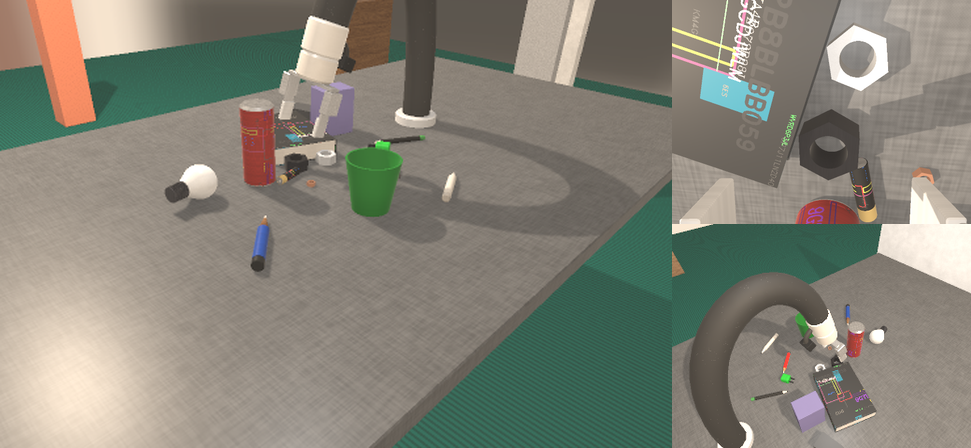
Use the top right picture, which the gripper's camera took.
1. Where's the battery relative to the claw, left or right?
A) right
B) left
A)
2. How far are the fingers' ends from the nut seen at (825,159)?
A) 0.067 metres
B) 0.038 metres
A)
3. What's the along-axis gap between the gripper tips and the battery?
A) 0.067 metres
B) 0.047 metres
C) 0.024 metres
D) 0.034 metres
A)
